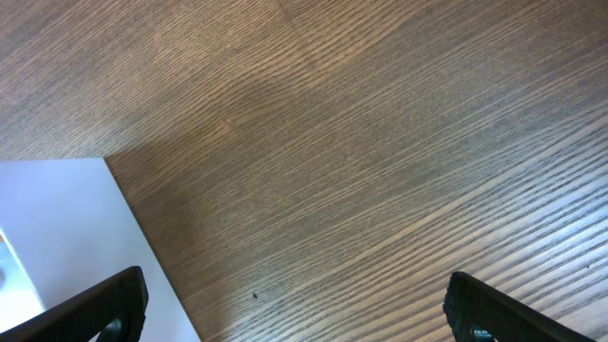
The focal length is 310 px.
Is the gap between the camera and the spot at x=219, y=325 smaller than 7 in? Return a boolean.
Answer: false
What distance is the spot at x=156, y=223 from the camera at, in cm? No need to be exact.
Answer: 24 cm
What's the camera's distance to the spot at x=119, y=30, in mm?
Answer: 229 mm
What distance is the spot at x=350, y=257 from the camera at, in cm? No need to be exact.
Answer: 22 cm
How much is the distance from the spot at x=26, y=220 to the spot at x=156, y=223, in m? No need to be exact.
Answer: 0.09 m
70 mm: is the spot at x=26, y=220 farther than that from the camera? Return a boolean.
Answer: true
